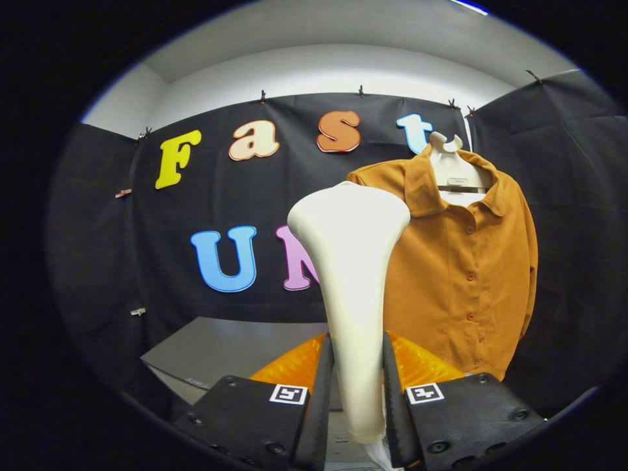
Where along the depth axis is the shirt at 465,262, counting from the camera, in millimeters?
Approximately 324 millimeters.

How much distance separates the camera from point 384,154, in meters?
Maybe 0.920 meters.

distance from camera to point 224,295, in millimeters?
Roughly 941 millimeters.

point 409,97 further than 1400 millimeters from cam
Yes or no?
no

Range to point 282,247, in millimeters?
Maybe 934 millimeters.

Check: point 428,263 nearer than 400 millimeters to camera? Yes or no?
yes

